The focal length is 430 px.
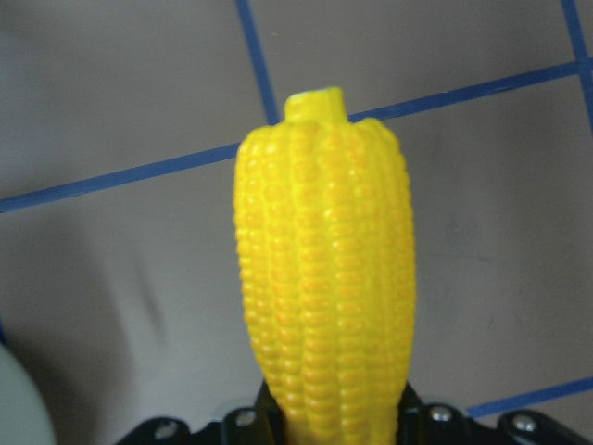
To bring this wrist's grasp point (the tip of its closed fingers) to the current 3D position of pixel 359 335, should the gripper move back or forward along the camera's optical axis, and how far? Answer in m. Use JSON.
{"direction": "back", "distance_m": 0.050}

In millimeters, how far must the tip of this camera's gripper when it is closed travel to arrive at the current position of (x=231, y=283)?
172

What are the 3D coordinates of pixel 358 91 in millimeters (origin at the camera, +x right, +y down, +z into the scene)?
(44, -98, 316)

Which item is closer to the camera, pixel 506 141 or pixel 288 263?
pixel 288 263

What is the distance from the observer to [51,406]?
1.059 feet

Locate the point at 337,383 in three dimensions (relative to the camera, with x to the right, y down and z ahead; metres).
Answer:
(0.010, 0.041, 0.111)

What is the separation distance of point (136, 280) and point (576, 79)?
1.180ft

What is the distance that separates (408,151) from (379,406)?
236mm

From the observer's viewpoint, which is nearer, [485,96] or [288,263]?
[288,263]

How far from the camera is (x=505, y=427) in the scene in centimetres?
10.4

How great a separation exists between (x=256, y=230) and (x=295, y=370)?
0.038 meters

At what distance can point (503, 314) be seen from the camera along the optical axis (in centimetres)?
32.4

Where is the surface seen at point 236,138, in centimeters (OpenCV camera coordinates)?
(-4.5, -6.3, 31.7)

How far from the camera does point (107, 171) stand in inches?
12.49

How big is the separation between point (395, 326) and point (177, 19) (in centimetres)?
28.9

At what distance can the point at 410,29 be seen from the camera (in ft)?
1.035

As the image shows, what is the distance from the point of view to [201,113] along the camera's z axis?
0.316 meters

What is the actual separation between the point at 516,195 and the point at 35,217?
1.174ft

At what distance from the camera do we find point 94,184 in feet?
1.041

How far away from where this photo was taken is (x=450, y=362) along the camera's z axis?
0.325 metres

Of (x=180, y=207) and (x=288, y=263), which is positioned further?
(x=180, y=207)

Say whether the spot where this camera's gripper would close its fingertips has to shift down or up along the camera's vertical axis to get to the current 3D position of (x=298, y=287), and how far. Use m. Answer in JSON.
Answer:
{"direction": "up", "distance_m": 0.041}

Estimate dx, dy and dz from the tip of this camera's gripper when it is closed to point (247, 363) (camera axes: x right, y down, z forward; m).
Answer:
(-0.050, 0.047, 0.163)

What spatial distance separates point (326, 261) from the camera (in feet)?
0.357

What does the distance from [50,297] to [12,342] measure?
4.5 cm
